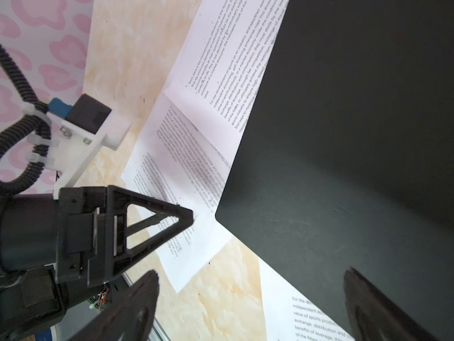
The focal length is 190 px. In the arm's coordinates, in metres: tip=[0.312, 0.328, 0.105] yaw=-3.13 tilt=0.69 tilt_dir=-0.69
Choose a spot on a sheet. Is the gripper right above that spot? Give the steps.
Sheet: at (212, 88)
Where the gripper would land: (302, 227)
Error right in the image ≈ -0.104 m
Error up in the image ≈ 0.134 m
Image right, in the arm's axes = (cos(yaw), sin(yaw)) = (cos(-3.13), sin(-3.13)) = (-1.000, -0.012)
Image up, in the arm's axes = (-sin(yaw), cos(yaw)) = (0.012, -1.000)
Move = error right × image right + error up × image up = -0.104 × (-1.000, -0.012) + 0.134 × (0.012, -1.000) = (0.106, -0.133) m
Goal = tip + move = (0.312, 0.328) + (0.106, -0.133) = (0.418, 0.195) m
Distance to move = √(0.106² + (-0.133)²) = 0.170 m
Lined up (within 0.02 m)? 0.170 ≥ 0.02, so no
